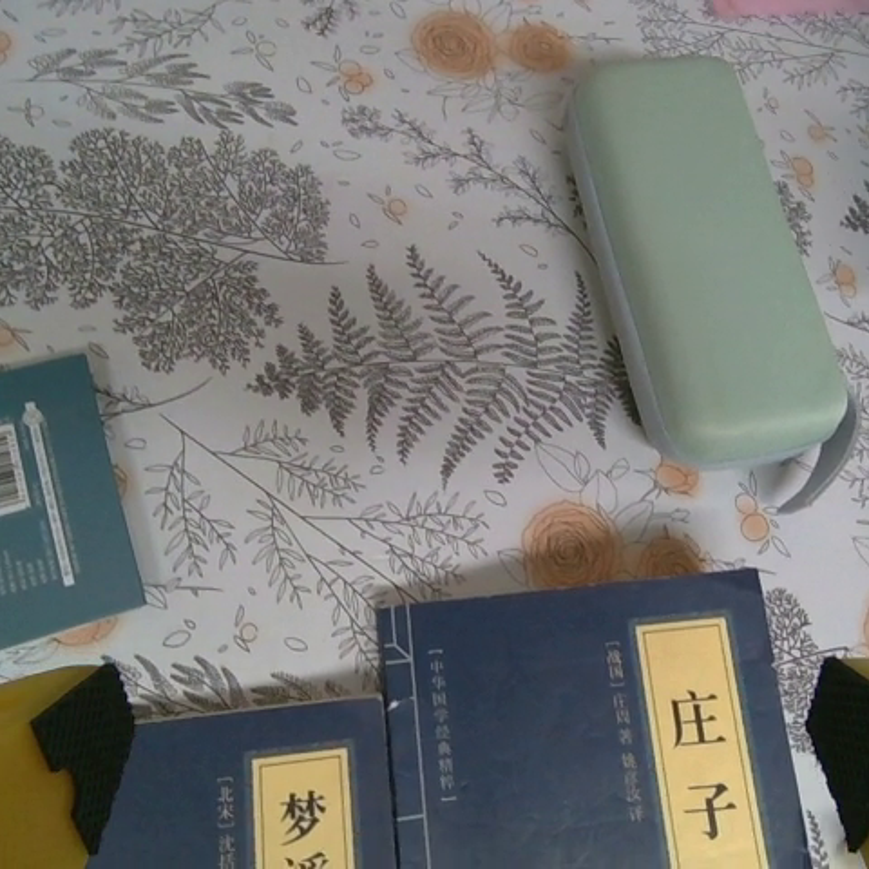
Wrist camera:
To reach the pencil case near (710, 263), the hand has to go right.
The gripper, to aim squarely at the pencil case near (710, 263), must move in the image up.
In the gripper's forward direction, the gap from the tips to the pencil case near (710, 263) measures 0.20 m.
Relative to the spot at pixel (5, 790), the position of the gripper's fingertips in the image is higher.
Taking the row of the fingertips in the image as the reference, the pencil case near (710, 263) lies above it.
